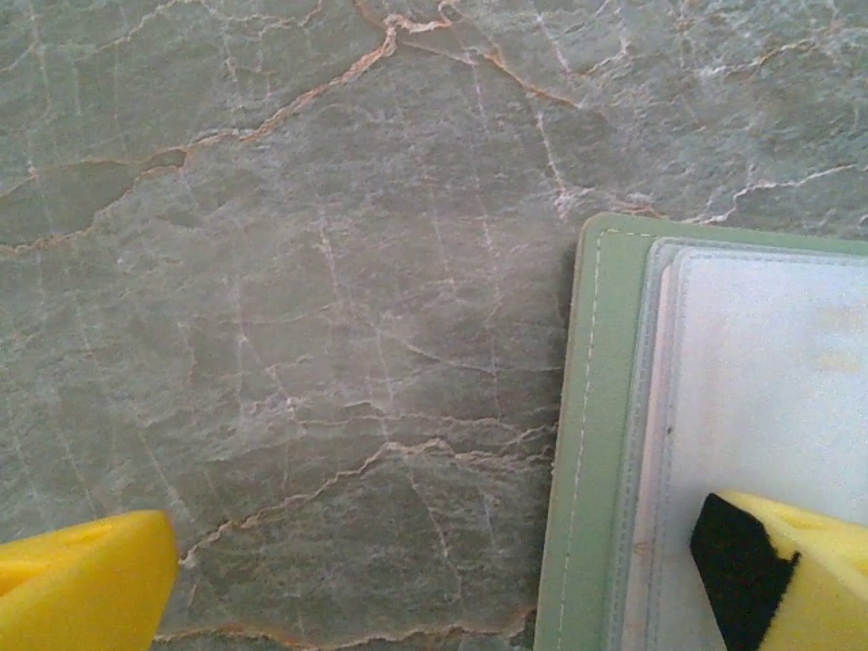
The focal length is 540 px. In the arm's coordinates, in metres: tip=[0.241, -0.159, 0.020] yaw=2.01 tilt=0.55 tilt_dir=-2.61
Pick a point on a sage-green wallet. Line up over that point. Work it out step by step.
Sage-green wallet: pixel (589, 535)
Where the gripper would land: (438, 506)
Error right in the image ≈ 0.029 m
Error up in the image ≈ -0.004 m
Image right, in the arm's axes = (cos(yaw), sin(yaw)) = (cos(2.01), sin(2.01)) = (-0.425, 0.905)
Image up, in the arm's axes = (-sin(yaw), cos(yaw)) = (-0.905, -0.425)
Move = error right * image right + error up * image up = 0.029 * (-0.425, 0.905) + (-0.004) * (-0.905, -0.425) = (-0.009, 0.028) m
New position = tip + move = (0.241, -0.159) + (-0.009, 0.028) = (0.232, -0.131) m
Length of the move = sqrt((-0.009)^2 + 0.028^2) = 0.029 m
Lined up already (within 0.02 m)? 0.029 >= 0.02, so no
